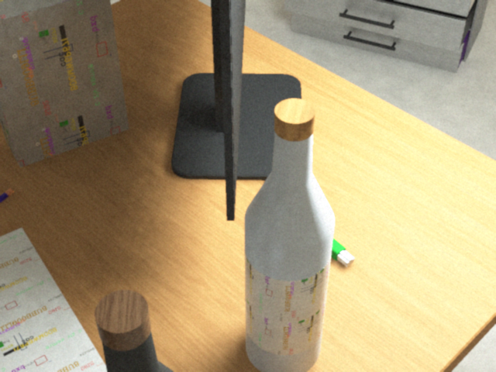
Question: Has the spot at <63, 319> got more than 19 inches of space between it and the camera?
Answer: yes

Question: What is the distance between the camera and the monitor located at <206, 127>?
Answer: 39.1 inches

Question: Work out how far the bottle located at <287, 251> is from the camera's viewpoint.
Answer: 23.6 inches

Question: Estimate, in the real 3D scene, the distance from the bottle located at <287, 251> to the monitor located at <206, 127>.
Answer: 16.7 inches

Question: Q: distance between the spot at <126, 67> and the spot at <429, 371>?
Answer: 24.9 inches

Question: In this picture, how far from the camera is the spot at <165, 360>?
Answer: 29.3 inches

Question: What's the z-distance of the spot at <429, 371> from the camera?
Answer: 28.9 inches

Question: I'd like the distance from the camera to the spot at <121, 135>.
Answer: 39.3 inches

